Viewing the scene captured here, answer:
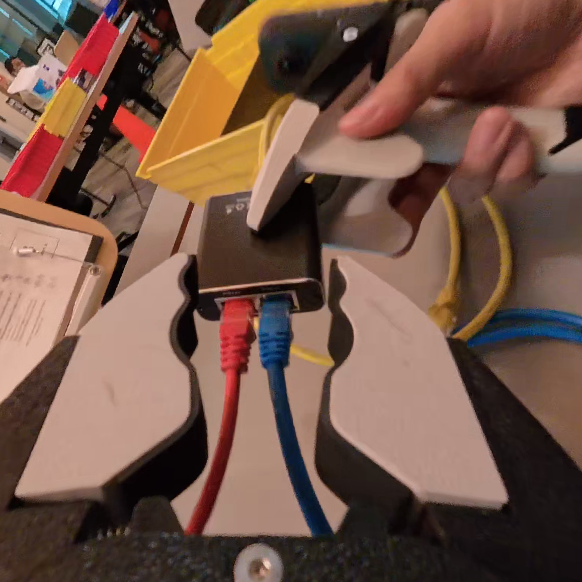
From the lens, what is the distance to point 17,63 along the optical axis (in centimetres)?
392.6

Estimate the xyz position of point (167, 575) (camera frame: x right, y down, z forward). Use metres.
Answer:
(-0.015, 0.034, 0.047)

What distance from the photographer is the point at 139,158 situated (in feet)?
12.25

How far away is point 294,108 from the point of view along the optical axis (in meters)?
0.17

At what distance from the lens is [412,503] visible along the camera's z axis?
0.208 ft

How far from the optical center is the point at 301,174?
0.575 ft

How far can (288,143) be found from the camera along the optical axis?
0.17m

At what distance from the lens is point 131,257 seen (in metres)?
0.69

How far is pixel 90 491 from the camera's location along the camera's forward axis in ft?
0.19

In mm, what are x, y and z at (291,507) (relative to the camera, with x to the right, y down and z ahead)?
(-2, 148, 278)

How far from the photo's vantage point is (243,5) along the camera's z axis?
0.76m

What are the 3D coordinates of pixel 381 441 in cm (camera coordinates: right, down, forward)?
(1.5, 2.6, 7.0)
